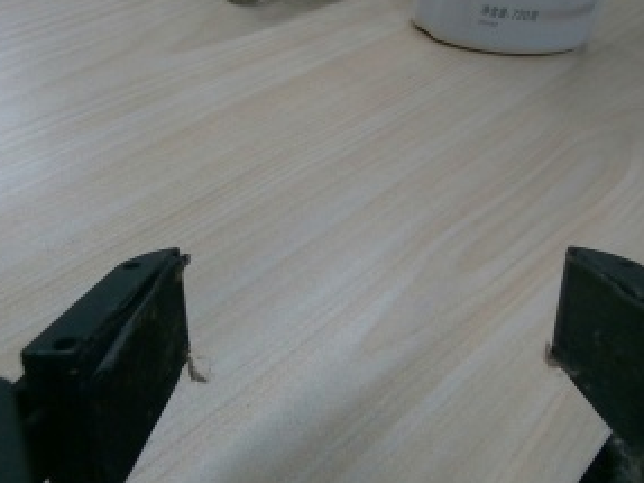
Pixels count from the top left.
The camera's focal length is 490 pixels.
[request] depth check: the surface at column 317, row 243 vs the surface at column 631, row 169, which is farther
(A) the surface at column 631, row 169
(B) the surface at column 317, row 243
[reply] A
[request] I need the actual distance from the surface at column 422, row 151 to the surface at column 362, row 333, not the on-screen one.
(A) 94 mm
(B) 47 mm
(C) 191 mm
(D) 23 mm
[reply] A
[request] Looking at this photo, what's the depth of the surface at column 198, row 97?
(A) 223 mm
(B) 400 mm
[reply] A
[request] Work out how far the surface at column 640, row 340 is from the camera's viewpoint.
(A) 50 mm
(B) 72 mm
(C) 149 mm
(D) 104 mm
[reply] B
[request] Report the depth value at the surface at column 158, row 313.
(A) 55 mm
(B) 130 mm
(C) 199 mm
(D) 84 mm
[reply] D
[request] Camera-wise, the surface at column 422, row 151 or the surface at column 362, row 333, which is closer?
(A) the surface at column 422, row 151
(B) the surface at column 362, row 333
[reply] B
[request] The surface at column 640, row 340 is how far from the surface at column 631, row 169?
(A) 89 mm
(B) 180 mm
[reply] B
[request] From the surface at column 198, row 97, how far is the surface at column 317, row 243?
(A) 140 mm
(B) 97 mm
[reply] B
